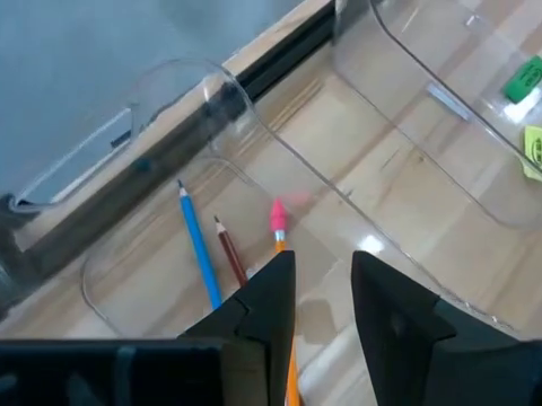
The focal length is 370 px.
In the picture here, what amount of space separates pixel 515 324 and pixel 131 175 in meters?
0.315

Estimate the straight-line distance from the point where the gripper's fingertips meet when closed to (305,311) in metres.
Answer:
0.172

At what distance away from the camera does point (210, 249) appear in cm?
27.7

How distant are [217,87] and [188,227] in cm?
11.6

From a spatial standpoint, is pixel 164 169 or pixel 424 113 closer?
pixel 164 169

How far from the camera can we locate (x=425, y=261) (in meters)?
0.280

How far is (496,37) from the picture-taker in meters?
0.332

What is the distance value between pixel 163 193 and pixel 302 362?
6.42 inches

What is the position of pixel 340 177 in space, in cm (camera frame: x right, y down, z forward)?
(5.7, -2.1, 29.5)

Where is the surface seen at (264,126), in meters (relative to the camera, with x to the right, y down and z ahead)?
(-0.005, -0.063, 0.303)

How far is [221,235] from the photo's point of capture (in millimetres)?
278

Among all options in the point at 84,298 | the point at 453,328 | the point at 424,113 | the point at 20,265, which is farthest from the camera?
the point at 424,113

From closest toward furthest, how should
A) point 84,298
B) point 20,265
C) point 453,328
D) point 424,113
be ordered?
point 453,328 → point 20,265 → point 84,298 → point 424,113

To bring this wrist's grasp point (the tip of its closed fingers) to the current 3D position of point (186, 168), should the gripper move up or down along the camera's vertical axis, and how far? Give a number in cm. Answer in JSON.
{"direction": "up", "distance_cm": 4.7}

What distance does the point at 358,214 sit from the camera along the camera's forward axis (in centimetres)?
28.8

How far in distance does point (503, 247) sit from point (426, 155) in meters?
0.098

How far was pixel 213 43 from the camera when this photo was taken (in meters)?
0.318

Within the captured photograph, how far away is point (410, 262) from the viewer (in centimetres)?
28.0

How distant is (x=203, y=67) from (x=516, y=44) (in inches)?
11.52

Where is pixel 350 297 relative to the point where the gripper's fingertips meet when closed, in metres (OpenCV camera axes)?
(0.043, 0.051, 0.164)

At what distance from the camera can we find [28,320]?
10.37 inches

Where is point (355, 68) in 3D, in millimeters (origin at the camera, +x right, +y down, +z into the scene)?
(74, -119, 319)

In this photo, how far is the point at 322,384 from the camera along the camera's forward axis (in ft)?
0.844

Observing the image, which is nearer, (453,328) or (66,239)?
(453,328)

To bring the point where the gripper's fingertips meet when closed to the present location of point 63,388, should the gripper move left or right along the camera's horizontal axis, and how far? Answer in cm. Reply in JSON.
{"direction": "left", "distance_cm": 3.8}

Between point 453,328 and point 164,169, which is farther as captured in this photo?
point 164,169

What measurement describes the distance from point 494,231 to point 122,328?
0.296 m
